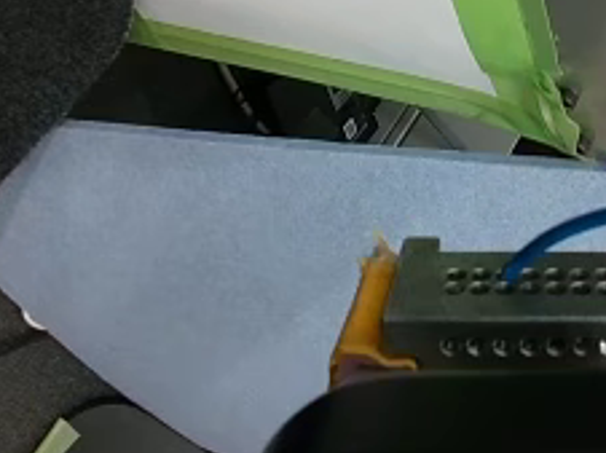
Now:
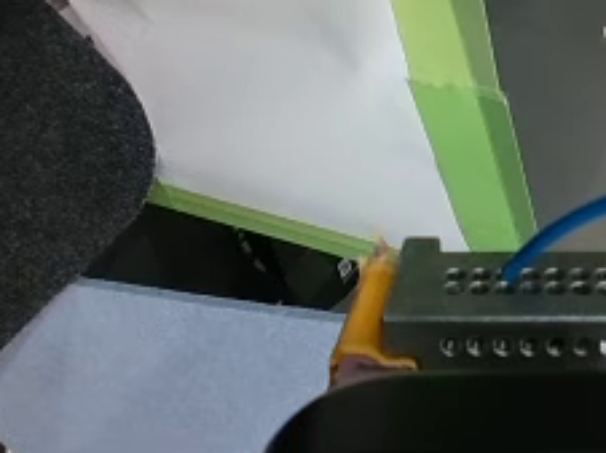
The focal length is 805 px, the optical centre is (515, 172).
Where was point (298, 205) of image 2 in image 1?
[290, 28]
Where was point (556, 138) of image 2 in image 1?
out of view
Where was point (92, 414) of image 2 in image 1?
[100, 266]
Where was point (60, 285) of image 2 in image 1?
[46, 125]
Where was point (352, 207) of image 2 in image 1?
[348, 25]
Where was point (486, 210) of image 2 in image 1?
[494, 10]
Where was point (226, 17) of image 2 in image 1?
out of view
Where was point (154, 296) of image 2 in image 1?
[146, 134]
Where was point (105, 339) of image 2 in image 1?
[103, 185]
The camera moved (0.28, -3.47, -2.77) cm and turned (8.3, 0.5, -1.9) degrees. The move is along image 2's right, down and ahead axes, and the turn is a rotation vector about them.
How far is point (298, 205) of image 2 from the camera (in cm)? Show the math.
In image 1: (290, 28)
Lens distortion: small
Corrected for the turn = (290, 28) rotated by (-8.3, -0.5, 1.9) degrees = (289, 139)
Disparity in y = 139 - 205 = -66 px
Pixels from centre = 139 - 172 = -33 px
Depth = (focal length · move down - pixels from centre · move ahead) / disparity = (805 · (-3.47) - (-33) · (-2.77)) / (-66) = (-2793.35 - 91.41) / (-66) = -2884.76 / (-66) = 43.7 cm
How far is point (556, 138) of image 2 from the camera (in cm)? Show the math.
In image 1: out of view, so can't triangulate
Depth ≈ 30.2 cm
